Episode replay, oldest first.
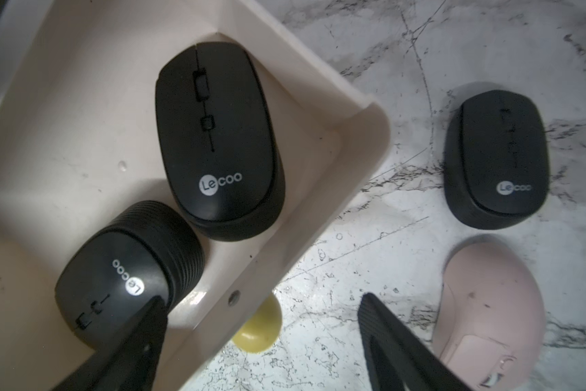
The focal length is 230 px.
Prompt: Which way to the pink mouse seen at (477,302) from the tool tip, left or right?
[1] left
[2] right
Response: 2

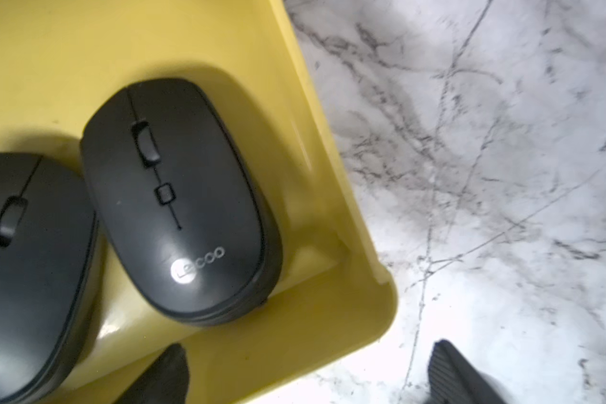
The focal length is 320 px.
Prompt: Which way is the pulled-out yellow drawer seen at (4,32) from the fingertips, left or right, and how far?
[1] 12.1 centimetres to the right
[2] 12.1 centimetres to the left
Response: 2

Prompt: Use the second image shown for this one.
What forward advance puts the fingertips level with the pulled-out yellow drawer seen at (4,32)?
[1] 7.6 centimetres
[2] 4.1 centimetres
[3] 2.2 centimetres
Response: 1

